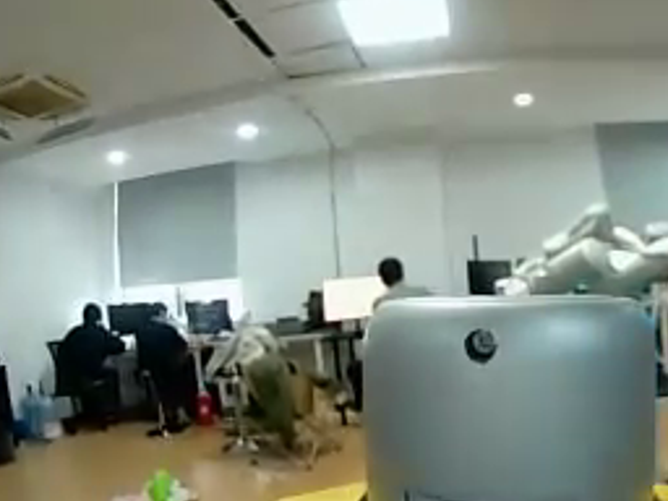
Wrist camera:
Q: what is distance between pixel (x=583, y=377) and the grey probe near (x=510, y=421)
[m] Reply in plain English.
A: The estimated distance from the grey probe near (x=510, y=421) to pixel (x=583, y=377) is 0.012 metres.
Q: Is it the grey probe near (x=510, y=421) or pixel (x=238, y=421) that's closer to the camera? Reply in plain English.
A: Between the grey probe near (x=510, y=421) and pixel (x=238, y=421), the one more in the foreground is the grey probe near (x=510, y=421).
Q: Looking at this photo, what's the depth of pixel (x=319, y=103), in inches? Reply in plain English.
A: The camera is separated from pixel (x=319, y=103) by 164.2 inches.
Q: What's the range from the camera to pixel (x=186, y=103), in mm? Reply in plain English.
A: Relative to the camera, pixel (x=186, y=103) sits at a depth of 4093 millimetres.
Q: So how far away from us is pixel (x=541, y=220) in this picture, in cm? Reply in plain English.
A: Pixel (x=541, y=220) sits 457.6 centimetres from the camera.
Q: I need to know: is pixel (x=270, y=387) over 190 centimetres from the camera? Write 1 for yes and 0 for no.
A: 1
